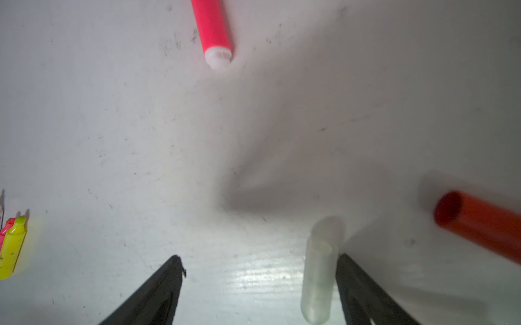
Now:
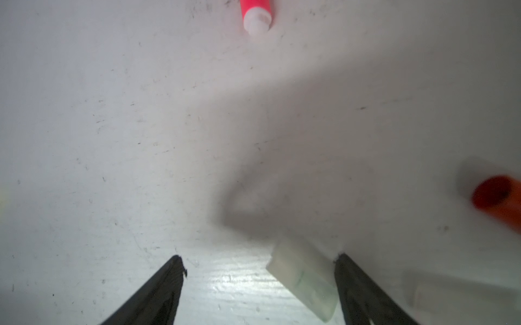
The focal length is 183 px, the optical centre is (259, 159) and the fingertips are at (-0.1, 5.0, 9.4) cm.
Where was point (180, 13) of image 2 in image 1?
[155, 53]
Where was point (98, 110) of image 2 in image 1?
[99, 145]
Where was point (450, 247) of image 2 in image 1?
[417, 260]
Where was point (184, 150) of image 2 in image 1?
[172, 178]
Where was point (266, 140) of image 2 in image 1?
[240, 164]
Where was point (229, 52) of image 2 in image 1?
[200, 85]
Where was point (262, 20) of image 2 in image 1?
[221, 57]
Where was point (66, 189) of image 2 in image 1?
[83, 216]
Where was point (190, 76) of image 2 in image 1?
[169, 110]
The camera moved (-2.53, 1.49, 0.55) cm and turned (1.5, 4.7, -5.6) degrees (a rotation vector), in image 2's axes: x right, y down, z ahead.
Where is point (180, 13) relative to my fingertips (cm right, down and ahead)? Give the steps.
Match in image 1: (155, 53)
Lens distortion: small
With the camera's turn undone = (155, 53) rotated by (-1.5, -4.7, 5.6) degrees = (147, 44)
Shift in x = 147 − 180 = -33 px
Pixels from centre = 147 − 259 = -112 px
Depth = (focal length × move right − pixels from centre × move ahead) ÷ shift = (183 × (-2.53) − (-112) × 0.55) ÷ (-33) = (-462.99 − (-61.6)) ÷ (-33) = -401.39 ÷ (-33) = 12.2 cm
Right of the camera ≈ -5.3 cm
Down from the camera ≈ -9.1 cm
From the fingertips = (right, down, depth) − fingertips = (-5.3, -9.1, 12.2) − (-0.1, 5.0, 9.4) = (-5.2, -14.1, 2.8) cm
Would closing now pinch that exact spot? no
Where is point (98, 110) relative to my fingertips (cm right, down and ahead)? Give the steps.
Match in image 1: (99, 145)
Lens distortion: small
With the camera's turn undone = (99, 145) rotated by (-1.5, -4.7, 5.6) degrees = (73, 131)
Shift in x = 73 − 98 = -25 px
Pixels from centre = 73 − 259 = -186 px
Depth = (focal length × move right − pixels from centre × move ahead) ÷ shift = (183 × (-2.53) − (-186) × 0.55) ÷ (-25) = (-462.99 − (-102.3)) ÷ (-25) = -360.69 ÷ (-25) = 14.4 cm
Right of the camera ≈ -12.7 cm
Down from the camera ≈ -3.7 cm
From the fingertips = (right, down, depth) − fingertips = (-12.7, -3.7, 14.4) − (-0.1, 5.0, 9.4) = (-12.6, -8.7, 5.0) cm
Would closing now pinch that exact spot? no
